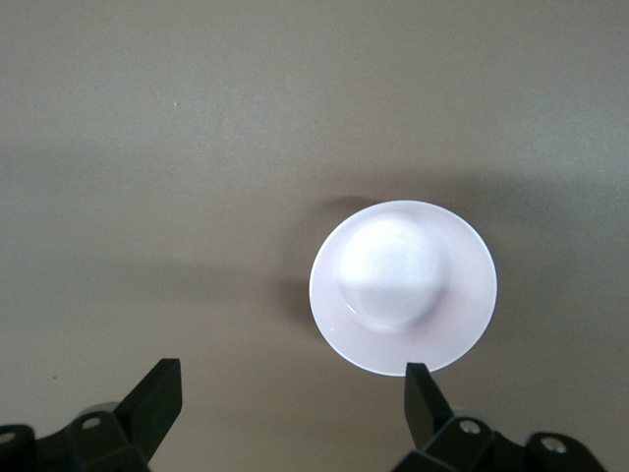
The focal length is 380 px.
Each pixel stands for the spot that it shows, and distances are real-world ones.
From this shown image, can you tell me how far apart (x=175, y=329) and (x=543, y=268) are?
0.959 feet

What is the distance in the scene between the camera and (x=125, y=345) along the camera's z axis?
31.9 centimetres

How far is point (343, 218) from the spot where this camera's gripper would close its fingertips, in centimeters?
14.7

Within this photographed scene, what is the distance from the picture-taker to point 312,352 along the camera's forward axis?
1.014 ft

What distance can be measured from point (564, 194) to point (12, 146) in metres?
0.41

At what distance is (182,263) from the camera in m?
0.30

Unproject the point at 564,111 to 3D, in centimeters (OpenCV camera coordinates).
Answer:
(16.9, -8.8, 25.8)

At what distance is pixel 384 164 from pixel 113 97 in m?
0.20

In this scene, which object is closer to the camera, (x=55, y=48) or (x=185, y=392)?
(x=55, y=48)

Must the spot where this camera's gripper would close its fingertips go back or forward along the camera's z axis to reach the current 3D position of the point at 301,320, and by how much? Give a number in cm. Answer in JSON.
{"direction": "forward", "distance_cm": 14.0}

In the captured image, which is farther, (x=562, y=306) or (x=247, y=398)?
(x=247, y=398)

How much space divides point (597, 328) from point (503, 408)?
0.312ft

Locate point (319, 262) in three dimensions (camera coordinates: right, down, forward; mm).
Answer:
(2, 15, 255)

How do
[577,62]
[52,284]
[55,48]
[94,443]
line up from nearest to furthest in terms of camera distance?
[94,443], [577,62], [55,48], [52,284]

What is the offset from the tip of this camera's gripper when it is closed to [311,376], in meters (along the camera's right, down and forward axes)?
(0.005, 0.050, 0.149)

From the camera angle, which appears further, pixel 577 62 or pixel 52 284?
pixel 52 284

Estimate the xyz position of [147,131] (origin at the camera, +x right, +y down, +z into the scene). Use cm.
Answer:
(-12.5, -8.1, 28.0)

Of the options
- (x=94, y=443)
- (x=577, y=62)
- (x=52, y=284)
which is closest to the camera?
(x=94, y=443)

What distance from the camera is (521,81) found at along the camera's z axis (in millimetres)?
256

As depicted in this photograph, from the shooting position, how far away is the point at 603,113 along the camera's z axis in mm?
257

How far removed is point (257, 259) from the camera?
0.969 ft

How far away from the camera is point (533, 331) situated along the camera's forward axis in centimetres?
29.3

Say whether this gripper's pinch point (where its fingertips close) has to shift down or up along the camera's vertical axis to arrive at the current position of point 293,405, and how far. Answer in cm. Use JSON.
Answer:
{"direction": "down", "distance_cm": 7.7}

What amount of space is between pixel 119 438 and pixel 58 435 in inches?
0.73

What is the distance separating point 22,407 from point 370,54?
1.366ft

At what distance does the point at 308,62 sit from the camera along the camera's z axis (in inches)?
10.34

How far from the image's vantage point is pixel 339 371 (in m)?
0.31
